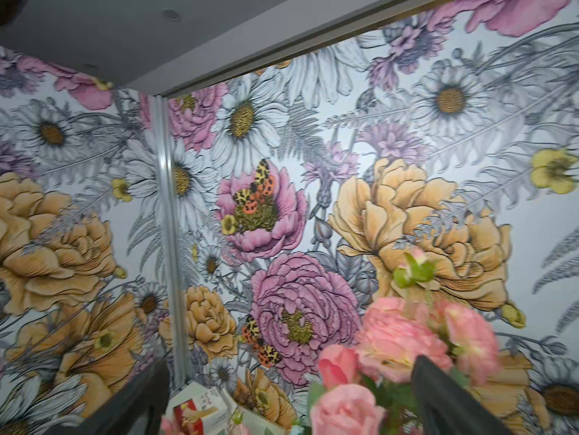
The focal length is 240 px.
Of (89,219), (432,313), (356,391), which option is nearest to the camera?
(356,391)

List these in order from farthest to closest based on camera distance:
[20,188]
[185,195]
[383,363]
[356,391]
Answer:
[185,195] > [20,188] > [383,363] > [356,391]

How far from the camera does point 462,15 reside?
0.43m

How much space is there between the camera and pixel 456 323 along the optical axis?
0.22m

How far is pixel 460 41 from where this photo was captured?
1.421 ft

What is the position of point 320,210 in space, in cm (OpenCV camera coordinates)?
(7.3, -1.5, 58.4)

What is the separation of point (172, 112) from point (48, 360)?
70.7 centimetres

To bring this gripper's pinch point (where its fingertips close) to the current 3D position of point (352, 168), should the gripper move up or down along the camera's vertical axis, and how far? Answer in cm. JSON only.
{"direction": "up", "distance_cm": 15.4}

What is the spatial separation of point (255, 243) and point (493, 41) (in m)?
0.61

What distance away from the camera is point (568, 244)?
38.5 centimetres

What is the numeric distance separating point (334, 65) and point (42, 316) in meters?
0.87

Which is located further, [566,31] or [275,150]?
[275,150]

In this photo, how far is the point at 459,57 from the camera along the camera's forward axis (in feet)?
1.43

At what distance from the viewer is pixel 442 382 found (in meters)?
0.07

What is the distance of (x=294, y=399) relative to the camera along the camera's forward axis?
0.67 meters

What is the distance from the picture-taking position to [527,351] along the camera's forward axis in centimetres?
41.7

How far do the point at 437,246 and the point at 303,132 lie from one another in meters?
0.37

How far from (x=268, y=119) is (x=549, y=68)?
1.694ft

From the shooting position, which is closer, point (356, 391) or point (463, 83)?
point (356, 391)

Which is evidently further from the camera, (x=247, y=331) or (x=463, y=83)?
(x=247, y=331)

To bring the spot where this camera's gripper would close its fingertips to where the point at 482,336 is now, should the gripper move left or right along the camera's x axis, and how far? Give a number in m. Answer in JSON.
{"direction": "right", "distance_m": 0.171}

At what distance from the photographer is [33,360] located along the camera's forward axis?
554 millimetres

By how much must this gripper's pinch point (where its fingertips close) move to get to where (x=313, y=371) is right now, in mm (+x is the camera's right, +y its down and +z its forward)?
(63, 326, 538)

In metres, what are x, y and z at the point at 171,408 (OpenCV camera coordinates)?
(-0.346, 0.521, 0.687)

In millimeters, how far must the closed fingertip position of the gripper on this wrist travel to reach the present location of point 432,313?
198

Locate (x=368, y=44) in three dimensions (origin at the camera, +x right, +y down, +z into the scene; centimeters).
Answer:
(15.9, -32.3, 50.3)

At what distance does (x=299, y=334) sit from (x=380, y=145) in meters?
0.48
